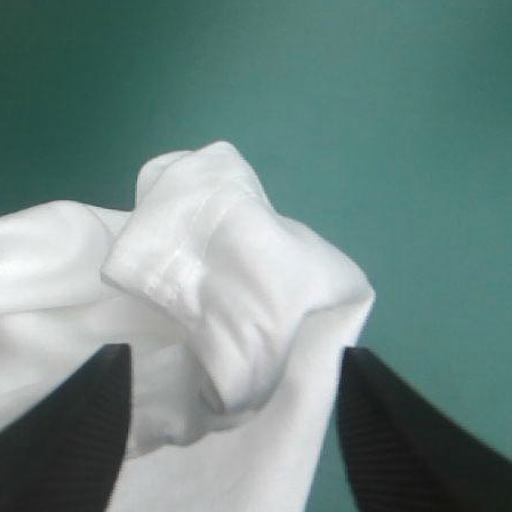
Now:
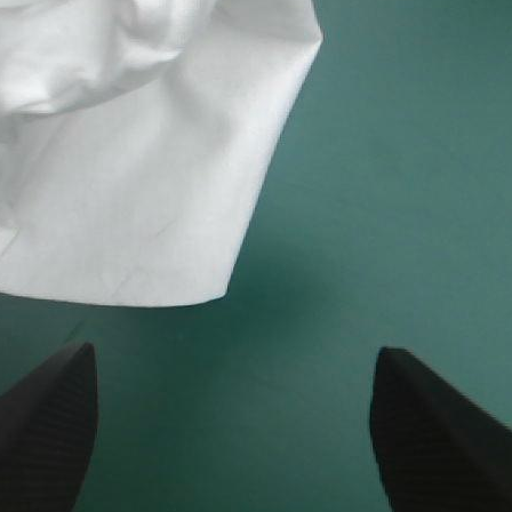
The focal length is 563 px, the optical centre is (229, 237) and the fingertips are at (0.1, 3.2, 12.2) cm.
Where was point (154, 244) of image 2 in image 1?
[227, 500]
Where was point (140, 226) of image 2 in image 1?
[212, 483]
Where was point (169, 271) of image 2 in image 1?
out of view
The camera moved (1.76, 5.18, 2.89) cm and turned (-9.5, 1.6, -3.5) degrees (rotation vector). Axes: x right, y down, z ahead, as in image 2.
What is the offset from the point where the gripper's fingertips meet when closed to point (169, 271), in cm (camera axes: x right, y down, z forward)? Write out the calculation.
Match in image 1: out of view, so can't triangulate
Depth ≈ 20.2 cm
Right of the camera = (x - centre x) × depth / focal length = (169 - 229) × 20.2 / 563 = -2.2 cm
Down from the camera = (y - centre y) × depth / focal length = (271 - 237) × 20.2 / 563 = 1.2 cm
Offset = (right, down, depth) - fingertips = (-2.2, 1.2, 20.2) - (0.1, 3.2, 12.2) = (-2.3, -2.0, 8.0) cm
Would the fingertips close on that exact spot? no
